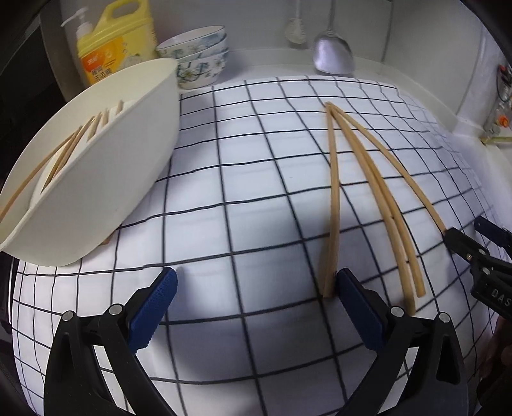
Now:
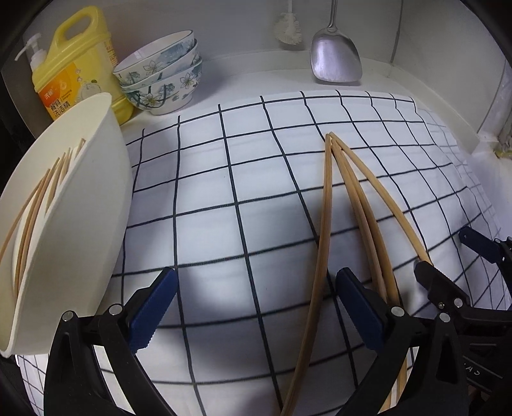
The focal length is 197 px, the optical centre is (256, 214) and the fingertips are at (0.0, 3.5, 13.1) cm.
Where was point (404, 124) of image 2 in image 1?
[387, 102]
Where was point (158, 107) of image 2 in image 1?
[193, 81]
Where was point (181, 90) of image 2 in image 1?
[213, 69]
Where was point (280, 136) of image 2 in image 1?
[292, 102]
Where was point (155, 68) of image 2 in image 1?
[196, 48]
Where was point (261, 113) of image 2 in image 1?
[277, 87]
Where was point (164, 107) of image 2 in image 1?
[197, 82]
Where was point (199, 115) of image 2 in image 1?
[229, 86]
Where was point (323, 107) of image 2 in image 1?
[323, 87]
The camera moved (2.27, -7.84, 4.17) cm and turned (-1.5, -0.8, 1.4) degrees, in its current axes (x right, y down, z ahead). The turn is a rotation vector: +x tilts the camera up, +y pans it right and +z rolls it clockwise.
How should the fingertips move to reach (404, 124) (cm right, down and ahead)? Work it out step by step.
In image 1: (387, 102)
Lens distortion: too large to triangulate
Depth by eye ≈ 18.5 cm
Right of the camera ≈ 19.6 cm
Down from the camera ≈ -11.9 cm
From the fingertips = (right, down, depth) - fingertips = (19.6, -11.9, 18.5) - (0.0, 3.5, 13.1) = (19.6, -15.4, 5.4) cm
If I closed now, would that point be between the fingertips? no
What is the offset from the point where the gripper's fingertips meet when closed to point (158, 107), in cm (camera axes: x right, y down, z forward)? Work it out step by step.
In image 1: (193, 81)
Lens distortion: significant, but it mostly cancels in the depth
Corrected for the turn = (193, 81) rotated by (1.5, 0.8, -1.4) degrees = (192, 76)
Disparity in x = 192 - 158 = 34 px
Pixels from centre = 192 - 256 = -64 px
Depth = (focal length × move right - pixels from centre × move ahead) / disparity = (197 × 2.27 - (-64) × 4.17) / 34 = (447.19 - (-266.88)) / 34 = 714.07 / 34 = 21.0 cm
Right of the camera ≈ -13.0 cm
Down from the camera ≈ -14.2 cm
From the fingertips = (right, down, depth) - fingertips = (-13.0, -14.2, 21.0) - (0.0, 3.5, 13.1) = (-13.0, -17.7, 7.9) cm
If I closed now, would that point be between the fingertips? no
